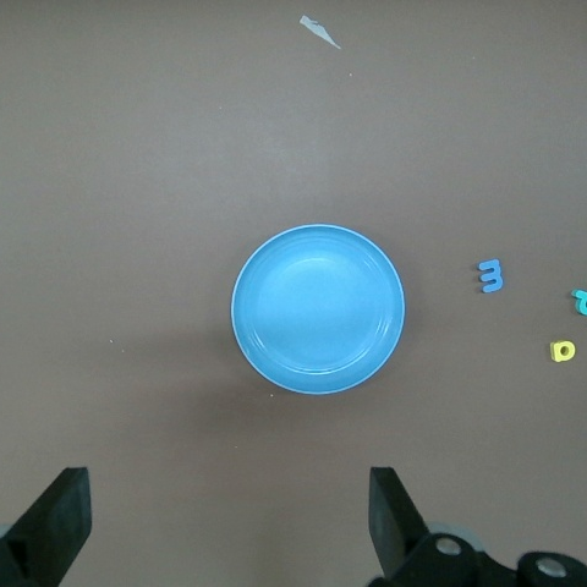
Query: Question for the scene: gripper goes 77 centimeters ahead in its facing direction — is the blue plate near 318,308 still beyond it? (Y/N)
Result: N
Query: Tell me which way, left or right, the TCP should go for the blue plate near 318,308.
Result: I'd say right.
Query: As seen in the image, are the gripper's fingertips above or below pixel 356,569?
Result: In the image, the gripper's fingertips are above pixel 356,569.
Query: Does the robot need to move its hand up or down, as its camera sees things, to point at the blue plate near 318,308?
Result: Up, in its own frame.
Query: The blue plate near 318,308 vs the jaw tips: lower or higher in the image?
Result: In the image, the blue plate near 318,308 appears higher than the jaw tips.
